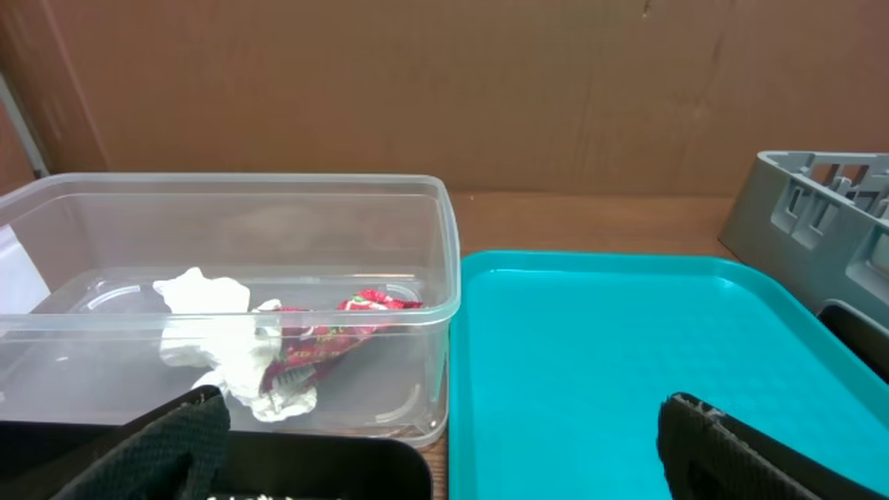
Q: Please say if the teal tray at (x=593, y=332) is on the left or right of the tool. Reply in plain English.
A: The teal tray at (x=593, y=332) lies to the gripper's right.
